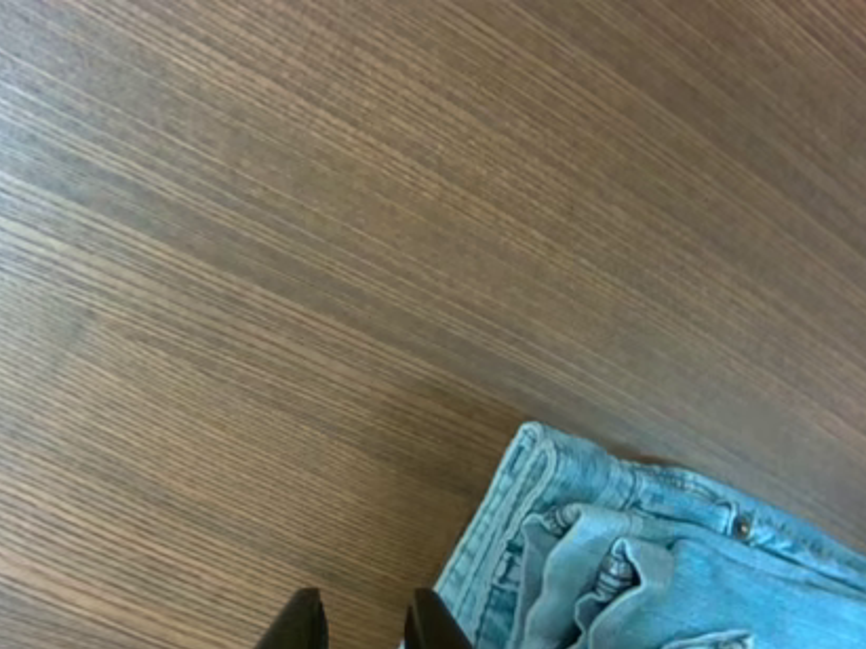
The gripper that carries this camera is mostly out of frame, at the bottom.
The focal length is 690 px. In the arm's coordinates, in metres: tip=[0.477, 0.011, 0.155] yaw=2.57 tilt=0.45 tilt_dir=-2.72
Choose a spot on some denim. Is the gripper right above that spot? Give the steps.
Denim: at (681, 628)
Where the gripper would land: (256, 434)
Gap right in the picture ≈ 0.157 m
Gap up in the picture ≈ -0.075 m
Picture right, in the arm's axes = (cos(yaw), sin(yaw)) = (cos(2.57), sin(2.57)) = (-0.841, 0.541)
Picture up, in the arm's axes = (-sin(yaw), cos(yaw)) = (-0.541, -0.841)
Move = gap right * picture right + gap up * picture up = 0.157 * (-0.841, 0.541) + (-0.075) * (-0.541, -0.841) = (-0.091, 0.148) m
Target = tip + move = (0.477, 0.011) + (-0.091, 0.148) = (0.386, 0.159) m
Distance to move = sqrt((-0.091)^2 + 0.148^2) = 0.174 m
Lined up (within 0.02 m)? 0.174 >= 0.02, so no
